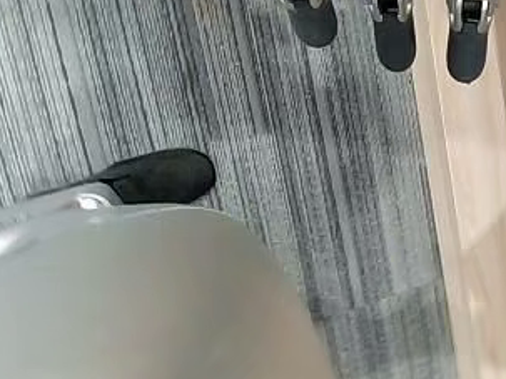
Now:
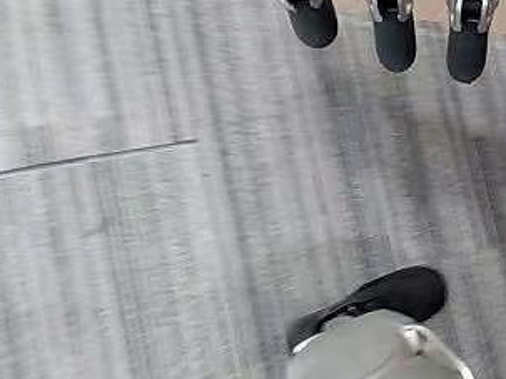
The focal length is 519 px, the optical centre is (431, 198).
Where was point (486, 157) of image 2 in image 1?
[266, 38]
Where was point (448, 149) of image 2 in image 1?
[222, 24]
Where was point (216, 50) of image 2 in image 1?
out of view
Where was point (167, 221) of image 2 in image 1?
out of view
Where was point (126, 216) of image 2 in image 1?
out of view
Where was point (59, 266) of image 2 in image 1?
out of view
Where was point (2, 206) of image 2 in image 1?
out of view
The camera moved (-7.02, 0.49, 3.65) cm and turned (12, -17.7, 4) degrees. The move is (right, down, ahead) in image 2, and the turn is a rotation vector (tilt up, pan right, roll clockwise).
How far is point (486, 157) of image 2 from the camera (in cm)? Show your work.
In image 1: (266, 38)
Lens distortion: small
Without the rotation = (266, 38) rotated by (-12, 17.7, -4) degrees = (429, 162)
Disparity in x = 429 - 486 = -57 px
Pixels from centre = 429 - 431 = -2 px
Depth = (focal length × move right - pixels from centre × move ahead) / disparity = (519 × (-7.02) - (-2) × 3.65) / (-57) = (-3643.38 - (-7.3)) / (-57) = -3636.08 / (-57) = 63.8 cm
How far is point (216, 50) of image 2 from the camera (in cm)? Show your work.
In image 1: out of view, so can't triangulate
Estimated depth ≈ 58.6 cm
